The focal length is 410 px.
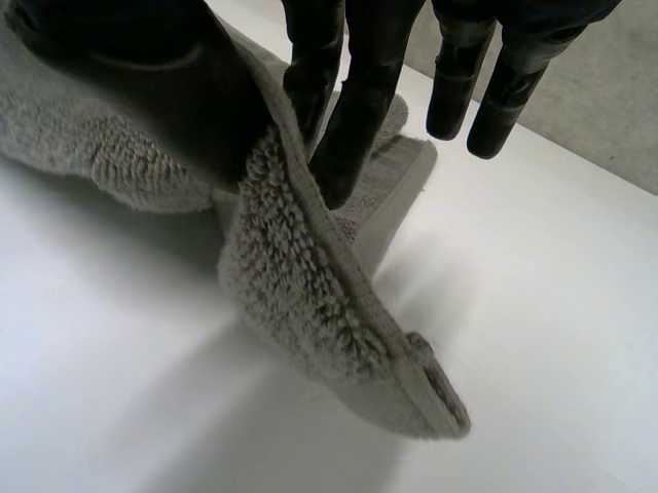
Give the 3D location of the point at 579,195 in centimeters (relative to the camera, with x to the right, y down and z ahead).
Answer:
(32.3, -6.0, 51.1)

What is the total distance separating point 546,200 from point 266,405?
1.351 ft

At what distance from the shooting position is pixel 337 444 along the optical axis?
22.9 cm

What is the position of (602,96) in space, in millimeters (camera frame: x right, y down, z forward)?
(392, -208, 566)

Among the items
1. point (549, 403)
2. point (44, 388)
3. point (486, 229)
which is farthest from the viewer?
point (486, 229)

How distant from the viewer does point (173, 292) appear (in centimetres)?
26.2

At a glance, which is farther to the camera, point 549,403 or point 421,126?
point 421,126

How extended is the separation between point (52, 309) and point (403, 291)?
242mm

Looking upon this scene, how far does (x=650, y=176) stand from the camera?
0.572 meters

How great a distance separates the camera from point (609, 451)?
268mm

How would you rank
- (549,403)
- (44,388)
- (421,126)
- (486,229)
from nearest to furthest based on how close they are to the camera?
(44,388), (549,403), (486,229), (421,126)

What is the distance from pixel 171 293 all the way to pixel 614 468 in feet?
1.016

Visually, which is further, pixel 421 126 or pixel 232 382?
pixel 421 126

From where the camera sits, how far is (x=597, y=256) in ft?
1.392

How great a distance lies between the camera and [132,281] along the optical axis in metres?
0.260

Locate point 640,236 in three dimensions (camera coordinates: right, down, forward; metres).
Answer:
(0.375, -0.008, 0.478)

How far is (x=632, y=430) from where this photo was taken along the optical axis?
11.14 inches

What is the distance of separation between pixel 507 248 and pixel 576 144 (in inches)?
12.92

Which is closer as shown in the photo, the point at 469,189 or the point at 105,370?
the point at 105,370

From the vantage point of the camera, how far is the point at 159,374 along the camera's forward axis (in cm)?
23.0

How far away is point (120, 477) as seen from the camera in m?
0.194

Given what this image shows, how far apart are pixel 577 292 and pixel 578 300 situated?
11 mm

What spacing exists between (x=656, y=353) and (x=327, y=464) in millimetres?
306
